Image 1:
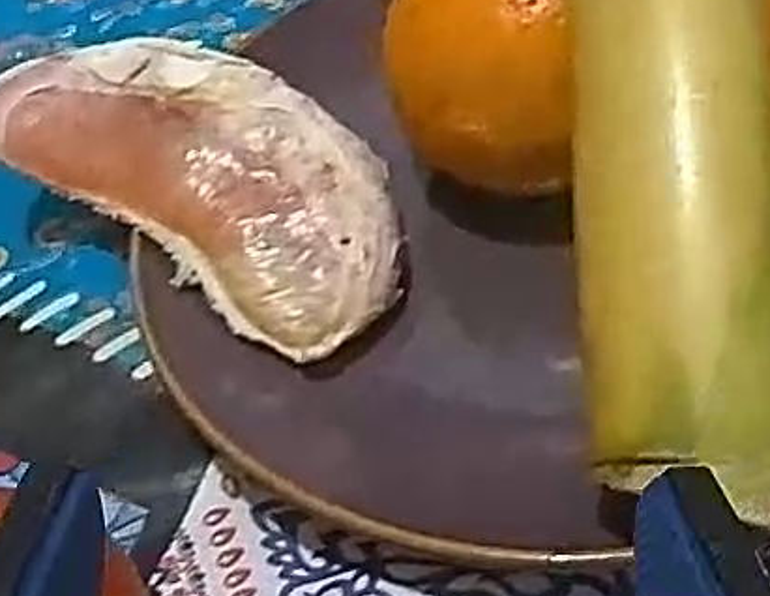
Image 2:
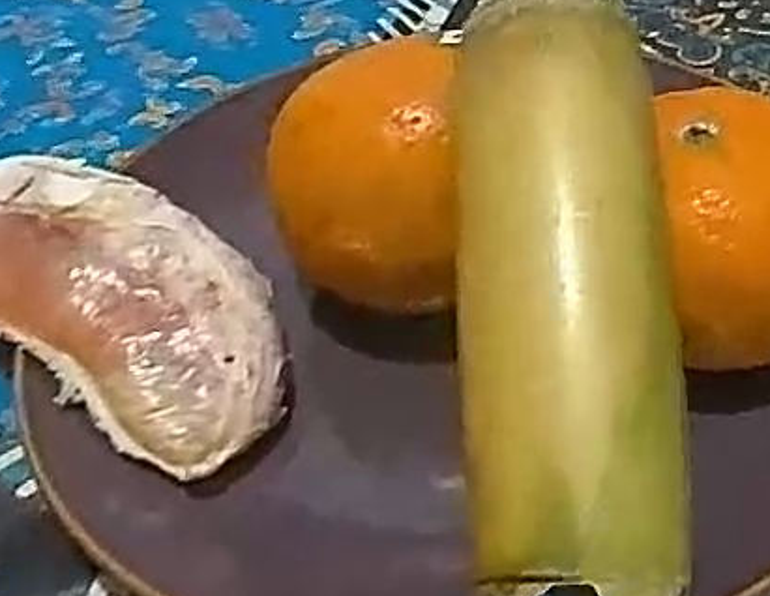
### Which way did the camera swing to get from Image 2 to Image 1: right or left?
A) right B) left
B)

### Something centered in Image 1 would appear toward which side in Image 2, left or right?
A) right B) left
B)

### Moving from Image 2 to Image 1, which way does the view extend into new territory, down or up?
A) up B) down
B)

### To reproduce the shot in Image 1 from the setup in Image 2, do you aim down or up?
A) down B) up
A)

